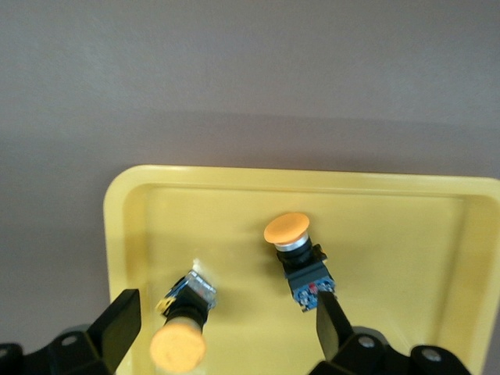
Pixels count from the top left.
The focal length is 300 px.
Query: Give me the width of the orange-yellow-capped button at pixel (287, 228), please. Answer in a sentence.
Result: From the image, the width of the orange-yellow-capped button at pixel (287, 228) is estimated at 4.0cm.
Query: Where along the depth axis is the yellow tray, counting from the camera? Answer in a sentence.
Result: The z-distance from the camera to the yellow tray is 27.6cm.
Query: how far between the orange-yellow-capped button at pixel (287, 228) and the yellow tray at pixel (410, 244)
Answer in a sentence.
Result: Measured point to point, the orange-yellow-capped button at pixel (287, 228) and the yellow tray at pixel (410, 244) are 12.0cm apart.
